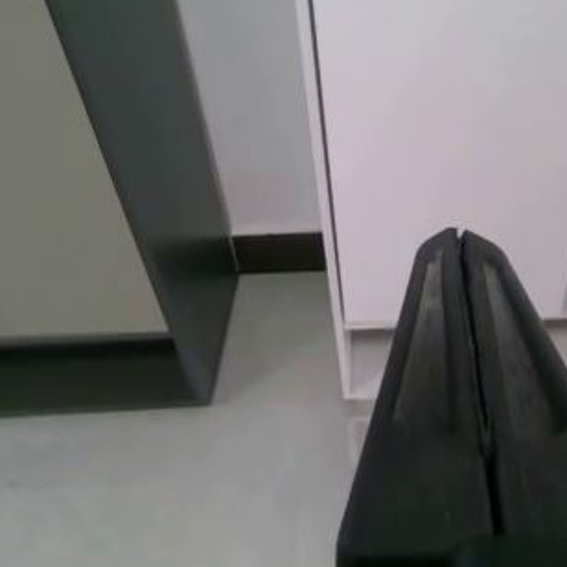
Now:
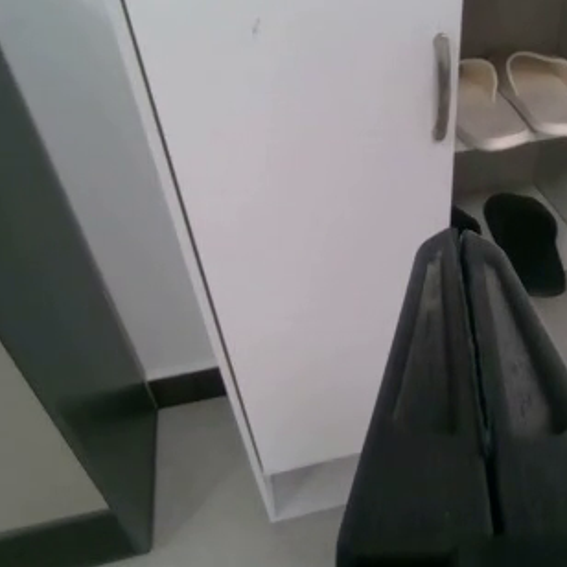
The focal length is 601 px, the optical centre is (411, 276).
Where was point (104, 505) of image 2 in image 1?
[164, 328]
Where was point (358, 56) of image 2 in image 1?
out of view
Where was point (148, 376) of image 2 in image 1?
[234, 231]
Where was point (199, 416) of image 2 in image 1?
[284, 288]
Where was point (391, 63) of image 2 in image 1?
out of view
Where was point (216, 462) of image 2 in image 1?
[293, 333]
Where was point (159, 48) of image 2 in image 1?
out of view
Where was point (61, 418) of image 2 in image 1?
[128, 192]
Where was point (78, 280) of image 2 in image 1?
[172, 72]
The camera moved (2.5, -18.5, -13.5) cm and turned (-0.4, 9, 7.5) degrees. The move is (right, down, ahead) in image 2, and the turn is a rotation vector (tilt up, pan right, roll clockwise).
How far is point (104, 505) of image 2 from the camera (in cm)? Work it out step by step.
Same point in image 1: (164, 328)
Lens distortion: small
With the camera's turn undone = (164, 328) rotated by (0.4, -9, -7.5) degrees = (55, 369)
Disparity in y = 369 - 505 = -136 px
Pixels from centre = 369 - 276 = 93 px
Depth = (focal length · move down - pixels from centre · move ahead) / disparity = (601 · (-18.5) - 93 · (-13.5)) / (-136) = (-11118.5 - (-1255.5)) / (-136) = -9863 / (-136) = 72.5 cm
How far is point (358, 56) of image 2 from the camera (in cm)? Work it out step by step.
Same point in image 1: out of view, so can't triangulate
Depth ≈ 45.2 cm
